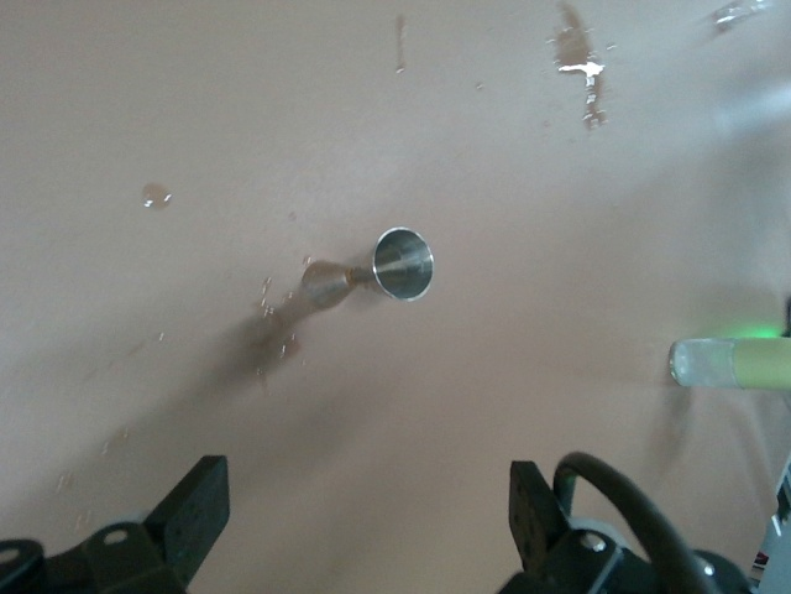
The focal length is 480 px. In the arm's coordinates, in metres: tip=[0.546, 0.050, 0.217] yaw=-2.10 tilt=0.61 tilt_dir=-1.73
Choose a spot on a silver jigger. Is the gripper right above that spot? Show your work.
Silver jigger: at (399, 272)
Spot straight below the gripper: (219, 421)
Offset right in the picture ≈ 0.094 m
Offset up in the picture ≈ 0.100 m
Picture right, in the arm's axes = (cos(yaw), sin(yaw)) = (cos(-2.10), sin(-2.10)) = (-0.505, -0.863)
Picture up, in the arm's axes = (-sin(yaw), cos(yaw)) = (0.863, -0.505)
Move = offset right × picture right + offset up × picture up = 0.094 × (-0.505, -0.863) + 0.100 × (0.863, -0.505) = (0.039, -0.132) m
Target = tip + move = (0.546, 0.050) + (0.039, -0.132) = (0.585, -0.082) m
Length of the move = √(0.039² + (-0.132)²) = 0.138 m
Lined up (within 0.02 m)? 0.138 ≥ 0.02, so no
